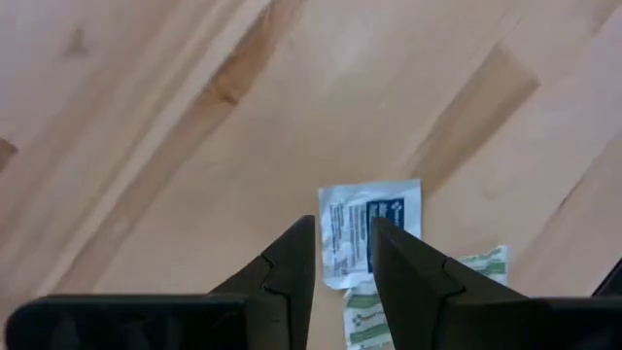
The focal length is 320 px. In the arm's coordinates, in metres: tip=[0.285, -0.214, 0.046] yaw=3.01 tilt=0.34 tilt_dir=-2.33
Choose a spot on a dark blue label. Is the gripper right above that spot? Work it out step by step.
Dark blue label: at (387, 209)
Spot straight below the gripper: (317, 212)
Error right in the image ≈ 0.035 m
Error up in the image ≈ 0.000 m
Image right, in the arm's axes = (cos(yaw), sin(yaw)) = (cos(3.01), sin(3.01)) = (-0.991, 0.131)
Image up, in the arm's axes = (-sin(yaw), cos(yaw)) = (-0.131, -0.991)
Move = error right × image right + error up × image up = 0.035 × (-0.991, 0.131) + 0.000 × (-0.131, -0.991) = (-0.035, 0.005) m
Goal = tip + move = (0.285, -0.214) + (-0.035, 0.005) = (0.250, -0.209) m
Length of the move = √((-0.035)² + 0.005²) = 0.035 m
Lined up (within 0.02 m)? 0.035 ≥ 0.02, so no
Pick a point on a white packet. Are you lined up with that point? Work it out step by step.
White packet: at (353, 203)
Spot straight below the gripper: (317, 212)
Error right in the image ≈ 0.018 m
Error up in the image ≈ 0.004 m
Image right, in the arm's axes = (cos(yaw), sin(yaw)) = (cos(3.01), sin(3.01)) = (-0.991, 0.131)
Image up, in the arm's axes = (-sin(yaw), cos(yaw)) = (-0.131, -0.991)
Move = error right × image right + error up × image up = 0.018 × (-0.991, 0.131) + 0.004 × (-0.131, -0.991) = (-0.018, -0.002) m
Goal = tip + move = (0.285, -0.214) + (-0.018, -0.002) = (0.267, -0.216) m
Length of the move = √((-0.018)² + (-0.002)²) = 0.018 m
Lined up (within 0.02 m)? 0.018 < 0.02, so yes
